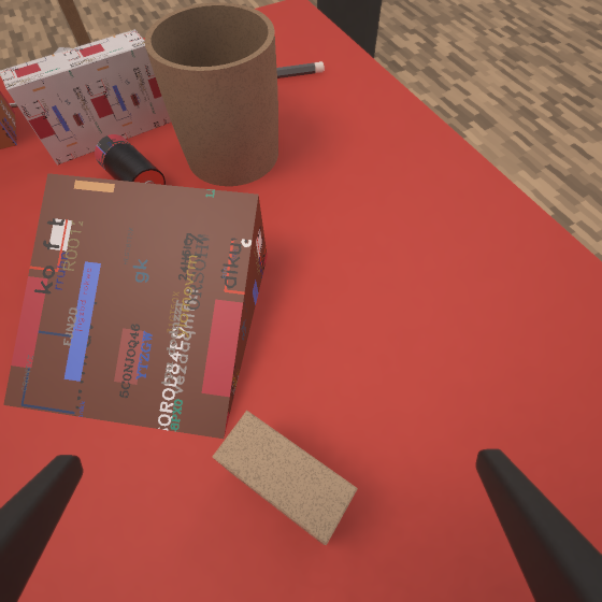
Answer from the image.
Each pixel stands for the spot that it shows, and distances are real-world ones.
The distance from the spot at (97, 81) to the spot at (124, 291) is 0.210 meters.
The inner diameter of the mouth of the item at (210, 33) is 0.086 meters.
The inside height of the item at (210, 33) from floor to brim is 0.104 meters.
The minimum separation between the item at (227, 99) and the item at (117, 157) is 0.027 meters.
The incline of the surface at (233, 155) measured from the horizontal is 87°.
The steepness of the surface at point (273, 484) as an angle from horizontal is 0°.
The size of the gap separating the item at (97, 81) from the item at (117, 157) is 0.031 meters.
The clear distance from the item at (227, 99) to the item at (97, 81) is 0.036 meters.
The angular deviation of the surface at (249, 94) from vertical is 1°.
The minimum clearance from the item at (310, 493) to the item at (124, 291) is 0.015 meters.
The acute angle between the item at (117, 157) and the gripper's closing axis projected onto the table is 48°.
